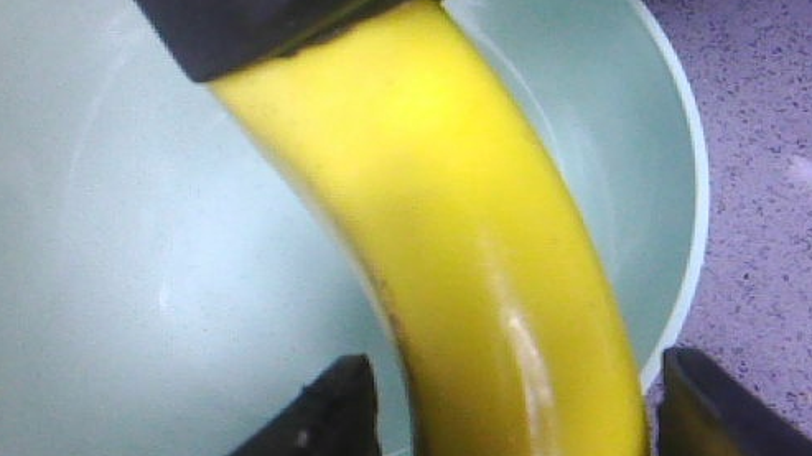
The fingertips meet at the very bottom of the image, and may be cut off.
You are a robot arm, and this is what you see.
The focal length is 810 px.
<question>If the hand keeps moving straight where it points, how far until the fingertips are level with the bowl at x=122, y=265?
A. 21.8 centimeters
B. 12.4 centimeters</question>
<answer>B</answer>
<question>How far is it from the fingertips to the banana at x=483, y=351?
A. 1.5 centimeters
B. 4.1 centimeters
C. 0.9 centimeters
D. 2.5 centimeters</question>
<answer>D</answer>
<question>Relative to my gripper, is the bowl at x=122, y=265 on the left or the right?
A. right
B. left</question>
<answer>B</answer>
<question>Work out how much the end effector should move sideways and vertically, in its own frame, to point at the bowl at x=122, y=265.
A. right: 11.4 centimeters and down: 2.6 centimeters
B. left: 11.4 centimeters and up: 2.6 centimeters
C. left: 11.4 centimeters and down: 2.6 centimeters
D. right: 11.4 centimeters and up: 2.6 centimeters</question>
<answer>C</answer>
